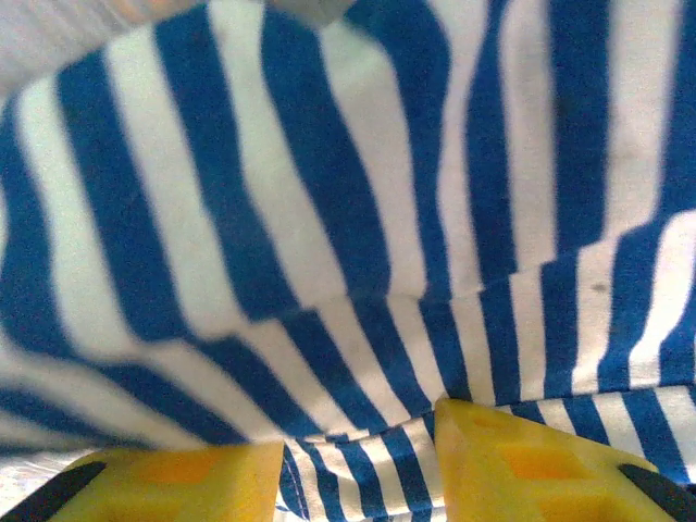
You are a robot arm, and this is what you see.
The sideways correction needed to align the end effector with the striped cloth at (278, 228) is 1.2 cm left.
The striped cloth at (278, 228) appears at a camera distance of 6.1 cm.
